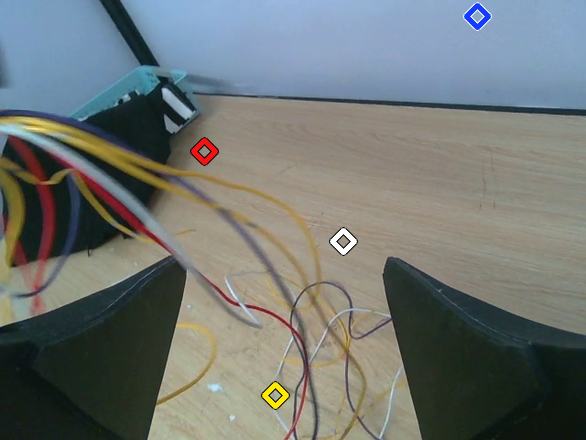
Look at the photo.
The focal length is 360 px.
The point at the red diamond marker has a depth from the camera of 0.637 meters.
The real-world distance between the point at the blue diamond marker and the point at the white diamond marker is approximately 0.322 meters.
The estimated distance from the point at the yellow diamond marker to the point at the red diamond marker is 0.445 meters.
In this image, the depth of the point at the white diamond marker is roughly 0.411 meters.
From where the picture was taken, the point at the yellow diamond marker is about 0.323 meters away.
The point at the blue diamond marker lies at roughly 0.435 meters from the camera.
